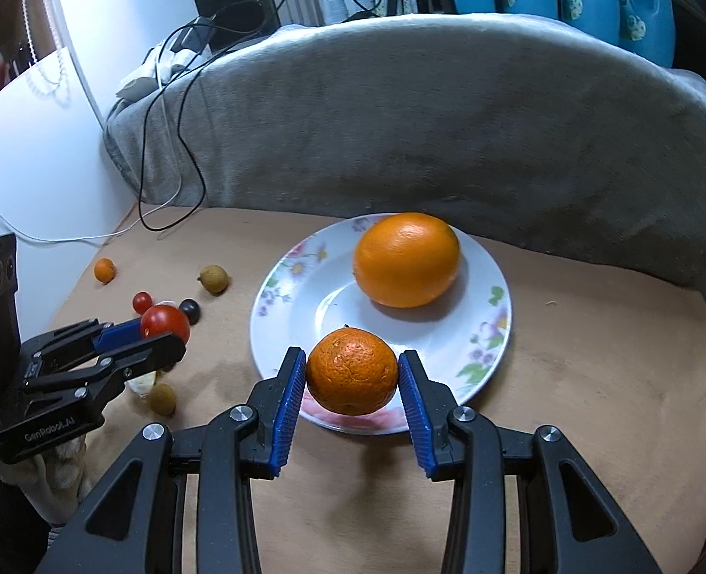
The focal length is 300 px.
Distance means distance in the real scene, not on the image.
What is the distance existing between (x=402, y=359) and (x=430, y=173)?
0.169 m

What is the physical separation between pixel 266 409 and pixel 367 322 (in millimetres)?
144

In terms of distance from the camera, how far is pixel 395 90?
179 mm

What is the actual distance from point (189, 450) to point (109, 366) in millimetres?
87

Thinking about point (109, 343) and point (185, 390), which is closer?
point (109, 343)

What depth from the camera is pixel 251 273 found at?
282mm

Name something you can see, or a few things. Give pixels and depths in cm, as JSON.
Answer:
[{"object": "big orange", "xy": [408, 259], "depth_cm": 17.8}, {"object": "bumpy mandarin", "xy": [352, 378], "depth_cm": 11.1}]

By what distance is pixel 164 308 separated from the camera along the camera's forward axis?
0.495 feet

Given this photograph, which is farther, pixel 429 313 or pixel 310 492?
pixel 429 313

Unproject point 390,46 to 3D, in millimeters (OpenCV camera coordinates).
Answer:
(26, -161, 152)

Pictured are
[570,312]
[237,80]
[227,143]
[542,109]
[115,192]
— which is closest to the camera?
[542,109]

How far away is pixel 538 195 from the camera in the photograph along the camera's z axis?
7.65 inches

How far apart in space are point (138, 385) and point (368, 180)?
274 mm

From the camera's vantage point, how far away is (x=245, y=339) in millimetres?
235

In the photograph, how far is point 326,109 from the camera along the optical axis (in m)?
0.212

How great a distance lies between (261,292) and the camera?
0.222 meters

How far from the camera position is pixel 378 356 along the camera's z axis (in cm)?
11.5

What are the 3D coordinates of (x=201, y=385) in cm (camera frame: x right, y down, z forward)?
(-12.4, 8.1, 21.3)
